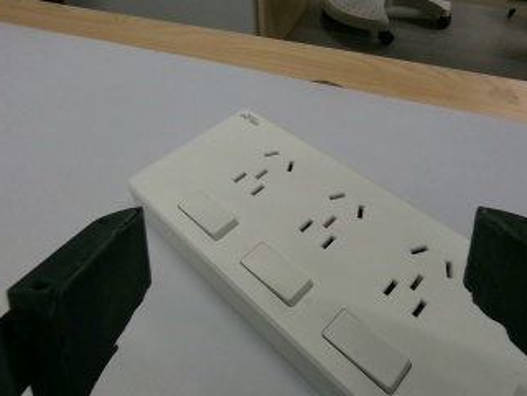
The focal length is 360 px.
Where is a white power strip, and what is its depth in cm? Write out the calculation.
Location: (335, 264)
Edge pixels: (282, 352), (418, 211)
Span in pixels = sqrt((418 - 282)**2 + (352 - 211)**2) = 196 px
Actual span ~ 8.6 cm
Distance = focal length * actual span / span in pixels = 360 * 8.6 / 196 = 15.8 cm
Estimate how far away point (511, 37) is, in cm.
161.6
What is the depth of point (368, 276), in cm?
14.3
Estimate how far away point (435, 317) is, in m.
0.132
